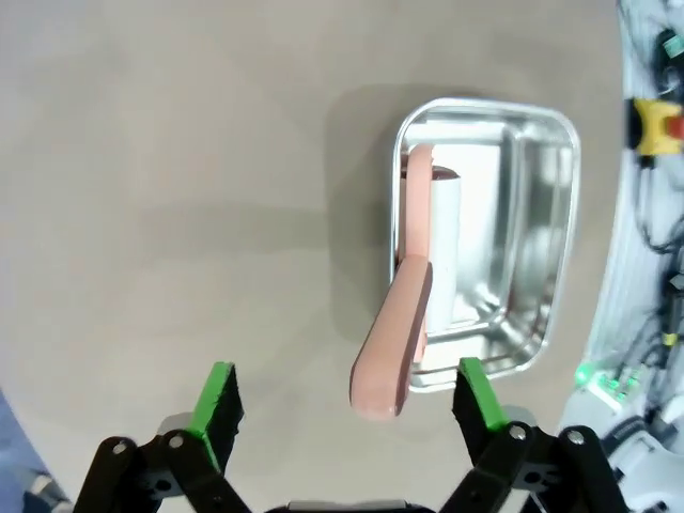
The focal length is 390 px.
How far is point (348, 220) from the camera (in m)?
0.259
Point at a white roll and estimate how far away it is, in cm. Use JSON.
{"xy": [445, 202], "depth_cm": 21.5}
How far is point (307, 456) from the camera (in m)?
0.329
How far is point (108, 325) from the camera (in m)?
0.252
